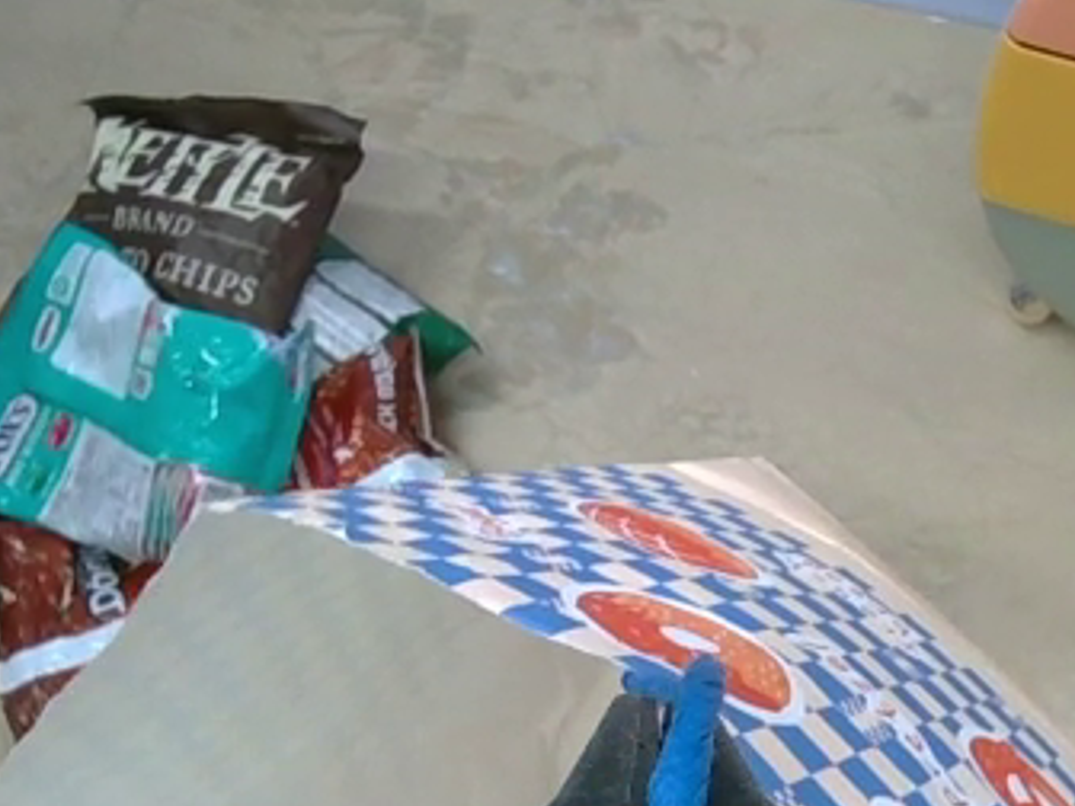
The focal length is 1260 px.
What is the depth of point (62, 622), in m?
0.551
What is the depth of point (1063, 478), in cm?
57.8
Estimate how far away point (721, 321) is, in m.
0.632
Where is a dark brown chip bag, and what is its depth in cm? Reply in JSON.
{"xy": [212, 190], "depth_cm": 60.2}
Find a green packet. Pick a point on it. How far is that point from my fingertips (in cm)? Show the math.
Where the fingertips would meet: at (661, 716), depth ≈ 15.0 cm
Green packet: at (113, 407), depth ≈ 55.4 cm
Forward = object depth − fingertip depth = 55.4 − 15.0 = 40.4 cm
Right of the fingertips ≈ -24.6 cm
Down from the fingertips ≈ -9.4 cm
Straight-line distance = √(forward² + right² + down²) = √(40.4² + (-24.6)² + (-9.4)²) = 48.2 cm
